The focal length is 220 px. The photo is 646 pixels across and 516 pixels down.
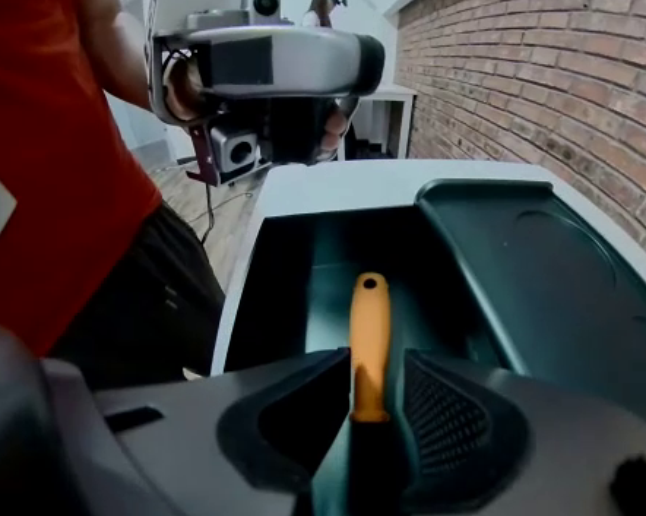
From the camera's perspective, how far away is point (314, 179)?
1.077 ft

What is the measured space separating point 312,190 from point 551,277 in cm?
28.4

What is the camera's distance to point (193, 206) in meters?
1.736

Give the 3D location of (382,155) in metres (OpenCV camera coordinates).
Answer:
(0.549, -1.005, 1.955)

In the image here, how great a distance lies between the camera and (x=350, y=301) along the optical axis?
0.167 metres

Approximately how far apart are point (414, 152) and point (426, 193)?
1.586 metres

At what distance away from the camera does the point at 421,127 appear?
3.980 ft

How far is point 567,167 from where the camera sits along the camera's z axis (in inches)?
12.28

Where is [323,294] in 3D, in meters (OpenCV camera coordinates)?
(0.000, 0.029, 0.175)

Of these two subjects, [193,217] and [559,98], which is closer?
[559,98]

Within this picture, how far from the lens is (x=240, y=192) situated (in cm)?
180.1

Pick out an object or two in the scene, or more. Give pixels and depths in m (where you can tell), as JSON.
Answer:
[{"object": "white table", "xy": [345, 180], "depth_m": 0.316}, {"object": "screwdriver", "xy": [369, 336]}, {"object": "brick wall", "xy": [605, 43]}, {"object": "dark green container", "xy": [269, 291]}]

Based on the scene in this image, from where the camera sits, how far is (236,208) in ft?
5.393

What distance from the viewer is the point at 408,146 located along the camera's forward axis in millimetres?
1500

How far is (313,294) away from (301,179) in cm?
21.6

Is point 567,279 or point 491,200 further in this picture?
point 491,200

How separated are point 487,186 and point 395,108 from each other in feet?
6.154

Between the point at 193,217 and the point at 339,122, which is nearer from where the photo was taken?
the point at 339,122
